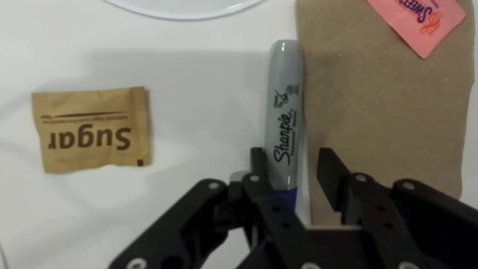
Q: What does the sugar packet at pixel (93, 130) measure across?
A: about 1.8 in
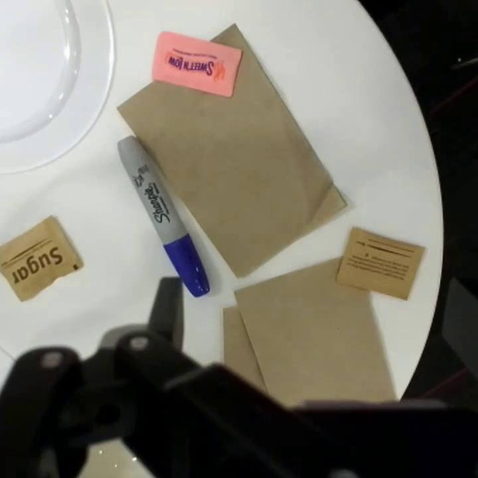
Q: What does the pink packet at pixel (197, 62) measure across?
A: about 1.4 in
